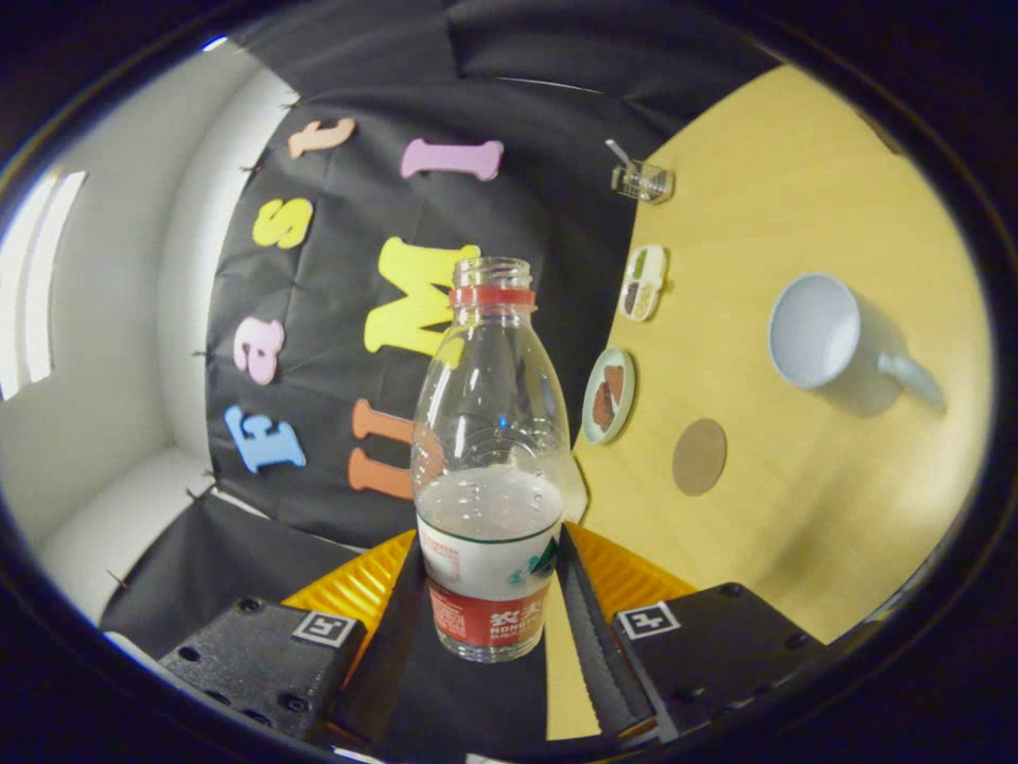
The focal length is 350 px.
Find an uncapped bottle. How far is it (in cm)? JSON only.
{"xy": [490, 466], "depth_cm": 10.4}
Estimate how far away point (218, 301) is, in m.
1.033
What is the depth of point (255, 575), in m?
0.815
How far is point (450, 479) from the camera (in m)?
0.106
